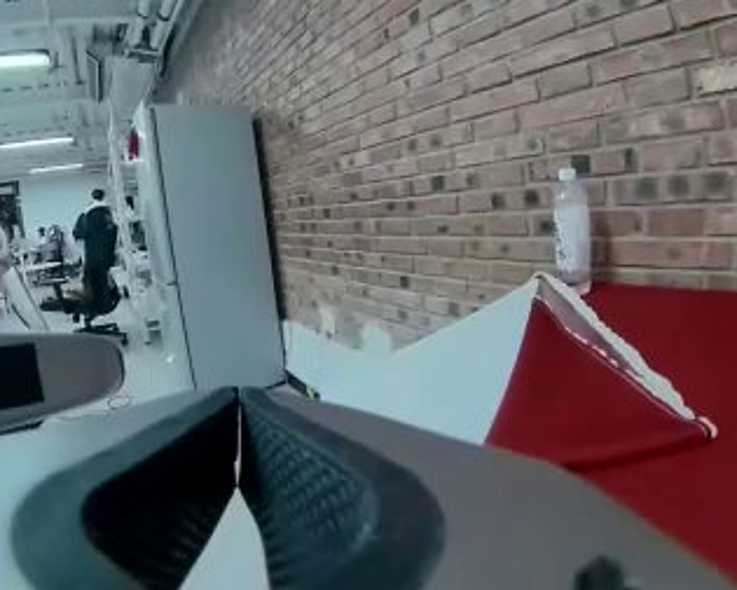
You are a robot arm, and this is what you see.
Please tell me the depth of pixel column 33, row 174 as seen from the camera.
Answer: About 2.627 m.
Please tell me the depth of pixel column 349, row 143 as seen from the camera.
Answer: About 1.185 m.
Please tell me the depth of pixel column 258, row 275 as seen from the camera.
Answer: About 1.698 m.
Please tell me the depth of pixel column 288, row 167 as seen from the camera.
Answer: About 1.509 m.
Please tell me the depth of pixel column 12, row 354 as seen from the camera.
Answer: About 0.076 m.
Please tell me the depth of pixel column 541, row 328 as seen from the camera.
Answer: About 0.540 m.
